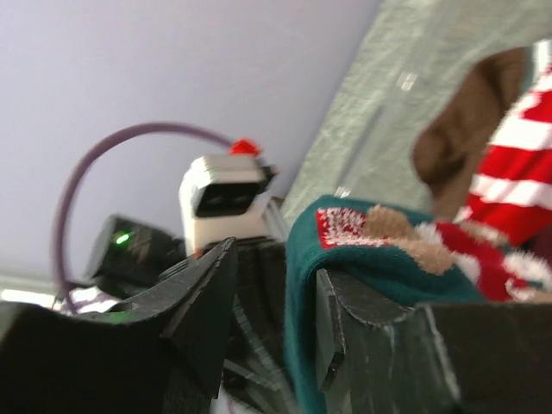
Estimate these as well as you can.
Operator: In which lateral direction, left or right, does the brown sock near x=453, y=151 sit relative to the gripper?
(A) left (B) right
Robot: B
